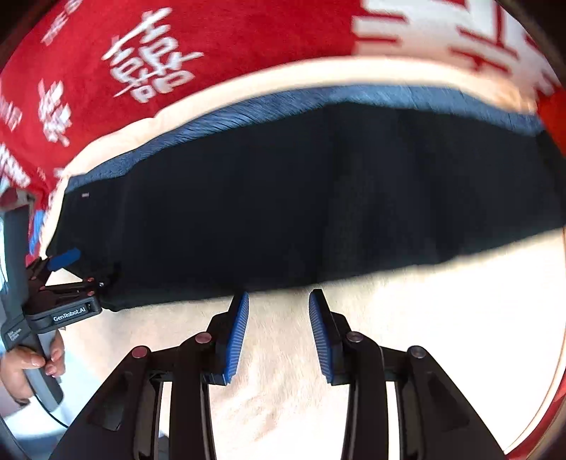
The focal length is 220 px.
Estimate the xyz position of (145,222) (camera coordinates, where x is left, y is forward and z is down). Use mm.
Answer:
(128, 181, -19)

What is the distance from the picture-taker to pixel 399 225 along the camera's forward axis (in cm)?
13.1

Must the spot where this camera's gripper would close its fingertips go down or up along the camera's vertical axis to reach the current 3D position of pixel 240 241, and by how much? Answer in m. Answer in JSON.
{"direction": "up", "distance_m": 0.037}

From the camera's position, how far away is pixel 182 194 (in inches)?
6.88

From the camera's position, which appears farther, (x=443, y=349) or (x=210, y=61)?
(x=210, y=61)

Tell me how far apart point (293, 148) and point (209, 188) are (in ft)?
0.243

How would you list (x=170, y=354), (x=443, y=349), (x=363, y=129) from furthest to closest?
(x=363, y=129)
(x=443, y=349)
(x=170, y=354)

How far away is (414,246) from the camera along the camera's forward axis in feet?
0.416

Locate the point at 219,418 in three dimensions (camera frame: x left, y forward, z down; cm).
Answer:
(5.2, 13.8, 15.3)

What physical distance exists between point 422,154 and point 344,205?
0.085 m

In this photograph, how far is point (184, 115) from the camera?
0.220 metres

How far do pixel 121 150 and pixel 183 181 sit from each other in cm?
22.2

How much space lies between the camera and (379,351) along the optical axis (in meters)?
0.067

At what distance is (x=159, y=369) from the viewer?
62mm

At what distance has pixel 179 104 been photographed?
0.224 m

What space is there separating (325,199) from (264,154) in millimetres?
62

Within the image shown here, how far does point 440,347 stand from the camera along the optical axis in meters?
0.115

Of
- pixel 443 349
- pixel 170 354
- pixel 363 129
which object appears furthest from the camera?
pixel 363 129

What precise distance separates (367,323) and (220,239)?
0.389 ft

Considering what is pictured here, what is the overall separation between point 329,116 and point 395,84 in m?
0.091

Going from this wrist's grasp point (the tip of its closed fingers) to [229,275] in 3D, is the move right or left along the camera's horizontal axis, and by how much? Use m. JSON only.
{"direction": "left", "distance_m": 0.037}

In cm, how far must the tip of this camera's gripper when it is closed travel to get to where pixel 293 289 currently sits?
2.1

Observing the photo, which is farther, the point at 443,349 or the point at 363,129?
the point at 363,129

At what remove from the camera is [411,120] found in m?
0.144

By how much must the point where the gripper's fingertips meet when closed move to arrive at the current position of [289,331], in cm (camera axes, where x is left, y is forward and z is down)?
(-0.5, 1.3, 2.5)

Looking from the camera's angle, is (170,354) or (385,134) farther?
(385,134)

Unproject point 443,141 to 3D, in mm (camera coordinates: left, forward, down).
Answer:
(-142, 135, -87)
